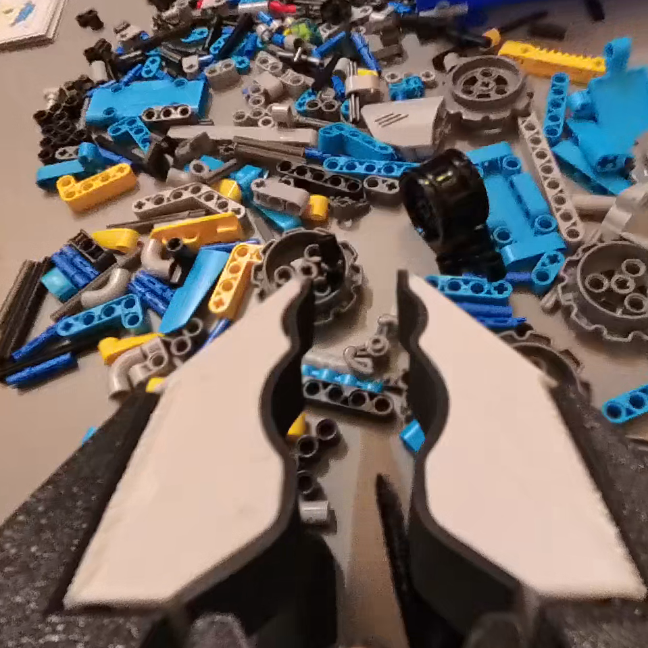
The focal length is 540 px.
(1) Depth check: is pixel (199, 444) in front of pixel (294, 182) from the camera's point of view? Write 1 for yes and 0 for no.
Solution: 1
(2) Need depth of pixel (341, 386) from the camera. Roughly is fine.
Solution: 0.18 m from the camera.
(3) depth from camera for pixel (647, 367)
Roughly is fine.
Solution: That's 0.17 m.
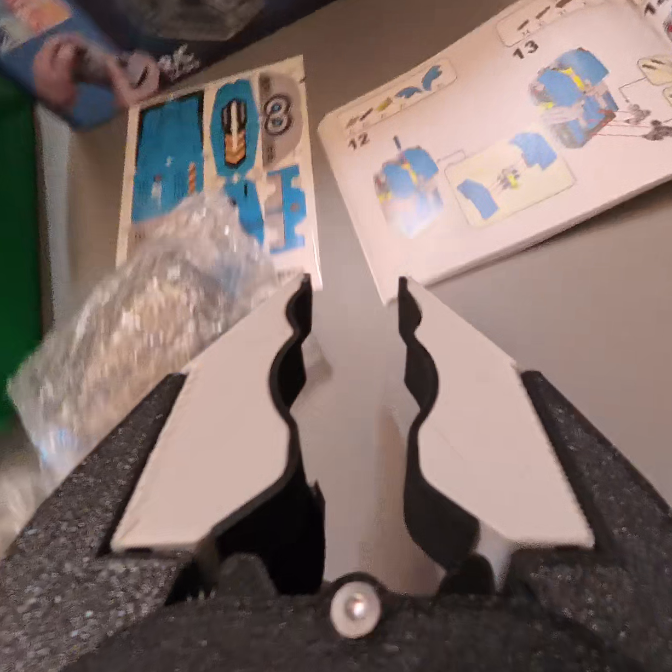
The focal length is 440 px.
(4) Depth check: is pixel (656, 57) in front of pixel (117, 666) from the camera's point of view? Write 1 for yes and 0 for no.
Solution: 0
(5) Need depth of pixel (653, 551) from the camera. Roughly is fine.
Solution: 0.06 m from the camera.
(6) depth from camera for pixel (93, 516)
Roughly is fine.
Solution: That's 0.07 m.
